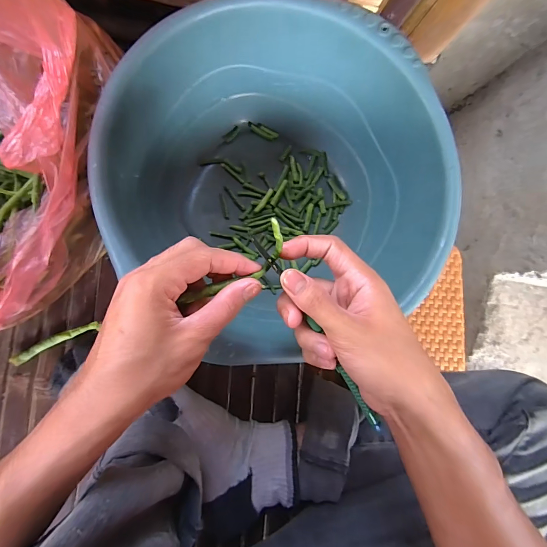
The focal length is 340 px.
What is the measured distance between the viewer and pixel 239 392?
45.4 cm

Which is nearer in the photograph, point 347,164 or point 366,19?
point 366,19

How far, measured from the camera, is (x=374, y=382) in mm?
219

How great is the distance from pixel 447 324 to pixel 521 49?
699 mm

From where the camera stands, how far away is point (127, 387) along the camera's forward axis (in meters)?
0.18

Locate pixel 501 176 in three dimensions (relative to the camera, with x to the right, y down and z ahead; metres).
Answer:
(0.568, -0.245, 0.874)

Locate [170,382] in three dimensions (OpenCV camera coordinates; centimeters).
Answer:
(-6.1, 6.3, 19.7)

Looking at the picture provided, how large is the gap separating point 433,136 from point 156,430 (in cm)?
39.9

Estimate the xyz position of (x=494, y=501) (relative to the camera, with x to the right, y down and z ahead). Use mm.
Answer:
(143, 148, 233)

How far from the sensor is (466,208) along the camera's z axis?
97.9cm

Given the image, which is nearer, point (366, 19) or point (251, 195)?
point (366, 19)

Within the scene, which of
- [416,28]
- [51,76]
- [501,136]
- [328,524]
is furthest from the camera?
[501,136]

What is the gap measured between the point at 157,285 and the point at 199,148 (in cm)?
29.8

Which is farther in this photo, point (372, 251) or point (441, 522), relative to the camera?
point (372, 251)

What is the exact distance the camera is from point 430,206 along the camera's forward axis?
370 mm

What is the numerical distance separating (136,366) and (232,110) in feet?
1.20

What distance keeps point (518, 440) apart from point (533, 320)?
2.017 ft

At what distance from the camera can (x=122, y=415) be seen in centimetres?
18.4

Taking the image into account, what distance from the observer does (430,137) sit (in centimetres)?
36.3

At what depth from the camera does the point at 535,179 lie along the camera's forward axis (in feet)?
2.53

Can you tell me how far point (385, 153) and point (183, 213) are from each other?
10.46 inches

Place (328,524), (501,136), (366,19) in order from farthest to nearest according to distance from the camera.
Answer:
(501,136) → (328,524) → (366,19)

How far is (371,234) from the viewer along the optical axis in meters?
0.44
